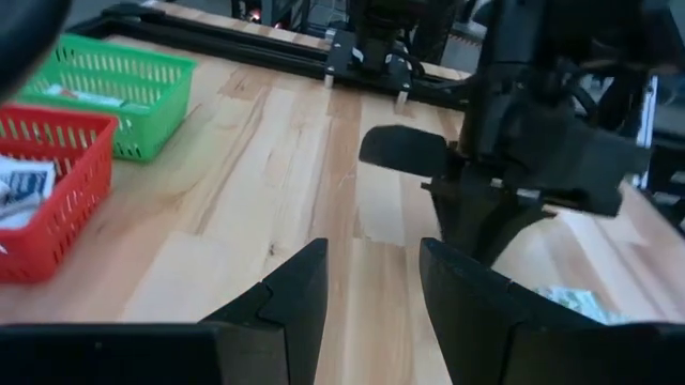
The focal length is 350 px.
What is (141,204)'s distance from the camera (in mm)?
263

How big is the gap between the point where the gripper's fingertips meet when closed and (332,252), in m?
0.158

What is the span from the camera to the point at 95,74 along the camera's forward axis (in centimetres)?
34.4

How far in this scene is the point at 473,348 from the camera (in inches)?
2.85

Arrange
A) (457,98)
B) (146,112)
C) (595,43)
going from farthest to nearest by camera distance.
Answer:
1. (457,98)
2. (146,112)
3. (595,43)

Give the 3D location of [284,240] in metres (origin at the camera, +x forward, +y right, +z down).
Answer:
(0.265, -0.046, 0.034)

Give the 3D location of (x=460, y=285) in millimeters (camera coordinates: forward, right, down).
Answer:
(77, 26, 20)

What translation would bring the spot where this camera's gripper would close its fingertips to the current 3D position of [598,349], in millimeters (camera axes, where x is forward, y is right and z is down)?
(-68, 21, 0)

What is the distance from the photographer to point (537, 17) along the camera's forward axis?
207 millimetres

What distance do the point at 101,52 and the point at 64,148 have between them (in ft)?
0.454

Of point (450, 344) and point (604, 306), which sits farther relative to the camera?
point (604, 306)

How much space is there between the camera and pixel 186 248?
0.792 feet

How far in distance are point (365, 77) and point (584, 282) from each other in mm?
356

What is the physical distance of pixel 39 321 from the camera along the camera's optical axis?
18.7 centimetres

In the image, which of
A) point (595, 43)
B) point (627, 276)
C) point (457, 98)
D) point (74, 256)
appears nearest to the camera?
point (595, 43)

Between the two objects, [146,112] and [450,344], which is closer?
[450,344]

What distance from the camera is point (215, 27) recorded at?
53.2 centimetres

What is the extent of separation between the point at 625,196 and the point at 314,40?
0.528 metres

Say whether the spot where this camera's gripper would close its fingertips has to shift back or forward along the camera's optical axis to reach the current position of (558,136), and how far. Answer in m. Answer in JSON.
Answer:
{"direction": "forward", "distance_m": 0.076}

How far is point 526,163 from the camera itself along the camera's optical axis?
0.679 ft

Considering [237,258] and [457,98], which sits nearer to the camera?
[237,258]

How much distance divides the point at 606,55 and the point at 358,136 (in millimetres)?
255

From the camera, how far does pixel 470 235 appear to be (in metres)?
0.243

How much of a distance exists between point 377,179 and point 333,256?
0.113 m

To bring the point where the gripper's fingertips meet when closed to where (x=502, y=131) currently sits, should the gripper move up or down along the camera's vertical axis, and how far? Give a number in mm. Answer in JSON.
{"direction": "up", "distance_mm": 59}

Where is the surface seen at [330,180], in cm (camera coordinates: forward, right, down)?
(33.2, -1.4, -1.5)
